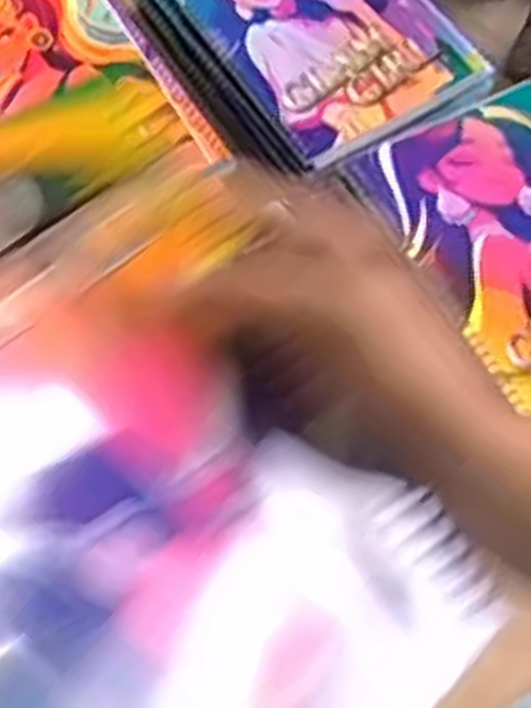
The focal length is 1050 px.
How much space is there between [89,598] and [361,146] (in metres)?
0.484

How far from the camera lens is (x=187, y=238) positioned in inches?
12.14

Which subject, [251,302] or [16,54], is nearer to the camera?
[251,302]

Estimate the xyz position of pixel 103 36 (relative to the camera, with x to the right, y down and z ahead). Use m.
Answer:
(-0.108, -0.213, 0.684)

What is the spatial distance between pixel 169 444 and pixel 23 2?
0.504 meters

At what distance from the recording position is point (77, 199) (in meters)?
0.300

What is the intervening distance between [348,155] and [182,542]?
0.448m

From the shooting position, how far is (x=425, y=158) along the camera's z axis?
672 mm

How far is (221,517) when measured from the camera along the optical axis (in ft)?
0.898

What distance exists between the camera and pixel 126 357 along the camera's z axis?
0.281m

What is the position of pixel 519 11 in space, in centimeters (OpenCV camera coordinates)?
(20.0, -27.2, 84.4)

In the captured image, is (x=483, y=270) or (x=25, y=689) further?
(x=483, y=270)

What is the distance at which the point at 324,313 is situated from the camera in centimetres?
30.5

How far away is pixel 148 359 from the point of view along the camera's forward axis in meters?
0.284

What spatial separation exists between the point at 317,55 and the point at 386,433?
17.46 inches

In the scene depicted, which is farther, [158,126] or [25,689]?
[158,126]

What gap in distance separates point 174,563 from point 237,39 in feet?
1.679

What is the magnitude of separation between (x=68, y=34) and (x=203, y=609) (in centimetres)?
52.6

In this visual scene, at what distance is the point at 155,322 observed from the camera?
0.290 meters

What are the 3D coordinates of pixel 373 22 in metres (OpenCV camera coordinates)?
(0.074, -0.229, 0.721)

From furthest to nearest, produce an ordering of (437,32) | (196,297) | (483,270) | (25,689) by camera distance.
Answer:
(437,32), (483,270), (196,297), (25,689)

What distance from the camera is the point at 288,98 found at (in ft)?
2.250

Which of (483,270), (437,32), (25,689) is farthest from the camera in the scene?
(437,32)
